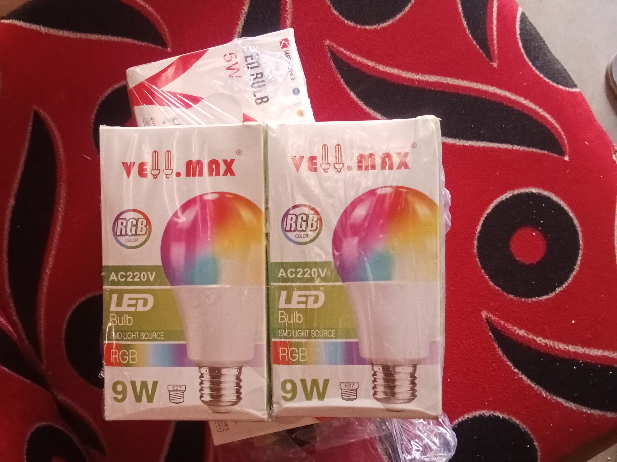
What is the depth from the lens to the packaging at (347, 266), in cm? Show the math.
Edges: (356, 122), (356, 416)
Physical size across the line of sight: about 12.7 cm
Apparent size = 416 - 122 = 294 px
Focal length: about 600 px
Distance = focal length * physical size / apparent size = 600 * 12.7 / 294 = 25.9 cm
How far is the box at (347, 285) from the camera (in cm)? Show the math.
Edges: (357, 121), (357, 416)
Physical size across the line of sight: about 12.7 cm
Apparent size = 416 - 121 = 295 px
Distance = focal length * physical size / apparent size = 600 * 12.7 / 295 = 25.8 cm
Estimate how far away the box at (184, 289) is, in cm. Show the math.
Edges: (182, 126), (186, 420)
Physical size across the line of sight: about 12.9 cm
Apparent size = sqrt((186 - 182)^2 + (420 - 126)^2) = 294 px
Distance = focal length * physical size / apparent size = 600 * 12.9 / 294 = 26.3 cm
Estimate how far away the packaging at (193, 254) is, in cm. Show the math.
Edges: (180, 127), (185, 420)
Physical size across the line of sight: about 12.8 cm
Apparent size = sqrt((185 - 180)^2 + (420 - 127)^2) = 293 px
Distance = focal length * physical size / apparent size = 600 * 12.8 / 293 = 26.2 cm
